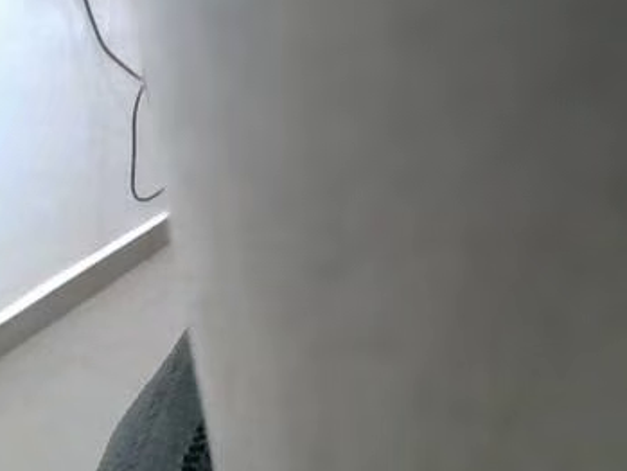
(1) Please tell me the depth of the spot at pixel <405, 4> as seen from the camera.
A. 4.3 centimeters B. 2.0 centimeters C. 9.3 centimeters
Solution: A
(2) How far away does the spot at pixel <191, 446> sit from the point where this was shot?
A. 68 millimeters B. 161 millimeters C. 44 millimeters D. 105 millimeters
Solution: A
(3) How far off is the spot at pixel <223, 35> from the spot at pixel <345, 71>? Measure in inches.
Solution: 0.3 inches
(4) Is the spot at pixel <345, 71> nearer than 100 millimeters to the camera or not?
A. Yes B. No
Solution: A
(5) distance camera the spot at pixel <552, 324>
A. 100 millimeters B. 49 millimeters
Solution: B
